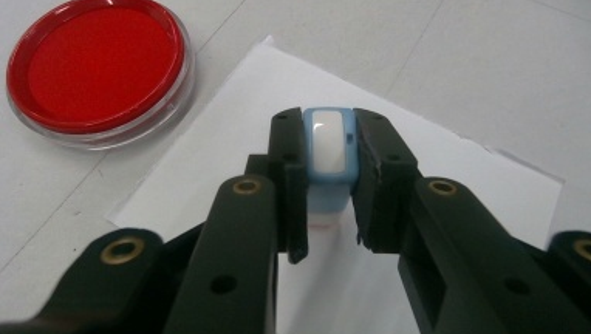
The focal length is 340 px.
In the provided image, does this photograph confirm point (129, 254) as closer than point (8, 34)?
Yes

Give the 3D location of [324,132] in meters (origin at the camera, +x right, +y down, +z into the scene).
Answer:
(0.009, -0.011, 0.104)

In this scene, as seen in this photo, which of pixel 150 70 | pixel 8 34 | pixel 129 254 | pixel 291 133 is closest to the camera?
pixel 129 254

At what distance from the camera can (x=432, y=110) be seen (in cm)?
15.1

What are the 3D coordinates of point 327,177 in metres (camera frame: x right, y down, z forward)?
(0.009, 0.003, 0.099)

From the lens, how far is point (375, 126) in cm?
10.2

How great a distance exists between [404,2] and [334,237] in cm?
13.1

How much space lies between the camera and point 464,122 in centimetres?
14.8

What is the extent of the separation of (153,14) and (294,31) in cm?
6.7

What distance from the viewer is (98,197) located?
140 millimetres

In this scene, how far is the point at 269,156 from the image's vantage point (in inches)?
3.53

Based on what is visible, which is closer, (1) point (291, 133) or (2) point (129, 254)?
(2) point (129, 254)

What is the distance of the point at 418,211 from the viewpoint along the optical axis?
7.6 centimetres

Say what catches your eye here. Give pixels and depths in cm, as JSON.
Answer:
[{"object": "small blue-and-white stamp", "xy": [328, 147], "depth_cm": 10.2}]

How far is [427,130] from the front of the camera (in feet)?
0.483

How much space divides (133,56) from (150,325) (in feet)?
0.427

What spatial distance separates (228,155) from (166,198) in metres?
0.031

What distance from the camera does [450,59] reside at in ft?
0.531
